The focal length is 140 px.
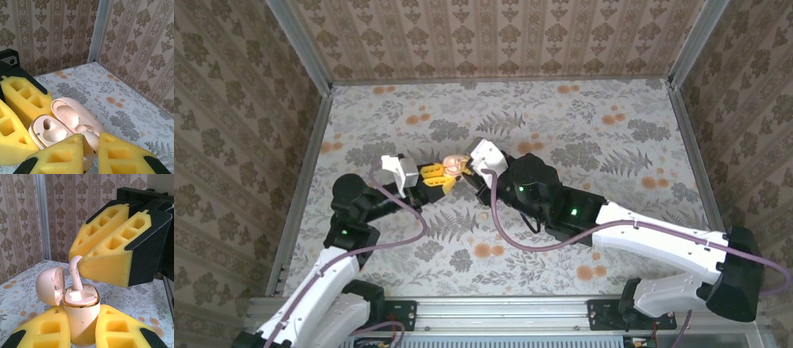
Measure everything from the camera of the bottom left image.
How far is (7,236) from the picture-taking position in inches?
26.54

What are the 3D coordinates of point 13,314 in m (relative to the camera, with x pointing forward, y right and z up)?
(0.470, -0.253, -0.184)

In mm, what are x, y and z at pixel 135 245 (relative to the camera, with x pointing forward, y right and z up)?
(90, 30, 10)

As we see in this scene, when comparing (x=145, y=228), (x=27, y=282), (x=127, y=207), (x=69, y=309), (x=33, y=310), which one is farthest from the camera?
(x=27, y=282)

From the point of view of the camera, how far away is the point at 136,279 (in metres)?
0.110

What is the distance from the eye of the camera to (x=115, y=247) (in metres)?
0.103

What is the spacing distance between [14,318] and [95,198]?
2.182 ft

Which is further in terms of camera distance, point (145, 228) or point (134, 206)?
point (134, 206)

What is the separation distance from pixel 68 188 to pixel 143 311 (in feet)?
2.334

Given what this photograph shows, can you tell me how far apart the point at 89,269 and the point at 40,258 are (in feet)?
2.974

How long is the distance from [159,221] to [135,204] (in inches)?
1.43

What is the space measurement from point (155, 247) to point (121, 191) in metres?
0.078

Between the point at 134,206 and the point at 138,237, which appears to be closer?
the point at 138,237

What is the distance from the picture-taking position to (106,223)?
4.62 inches

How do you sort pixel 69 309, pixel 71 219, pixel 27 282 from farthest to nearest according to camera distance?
pixel 71 219, pixel 27 282, pixel 69 309

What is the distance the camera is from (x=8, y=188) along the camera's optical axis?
2.099ft

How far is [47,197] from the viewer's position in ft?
2.759

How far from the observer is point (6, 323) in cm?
43.3

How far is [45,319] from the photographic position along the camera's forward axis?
70 mm

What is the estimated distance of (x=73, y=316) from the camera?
7.4 centimetres

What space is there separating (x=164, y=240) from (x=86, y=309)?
0.073m

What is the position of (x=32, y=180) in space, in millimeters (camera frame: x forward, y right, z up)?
(774, -305, 454)
